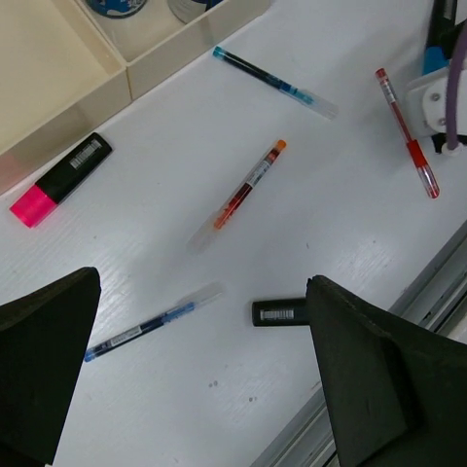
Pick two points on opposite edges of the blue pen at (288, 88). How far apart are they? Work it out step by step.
Physical span: about 14.2 cm
Edge pixels: (214, 50), (337, 114)
Span in the image = sqrt((337 - 214)^2 + (114 - 50)^2) = 139 px
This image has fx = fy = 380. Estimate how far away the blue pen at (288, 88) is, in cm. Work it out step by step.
Distance from the camera = focal length * physical span / span in the image = 380 * 14.2 / 139 = 38.8 cm
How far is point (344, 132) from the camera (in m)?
0.40
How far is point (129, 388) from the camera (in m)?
0.36
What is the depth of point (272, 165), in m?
0.39
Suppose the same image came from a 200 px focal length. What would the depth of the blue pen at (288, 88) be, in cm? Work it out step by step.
Distance from the camera = focal length * physical span / span in the image = 200 * 14.2 / 139 = 20.4 cm
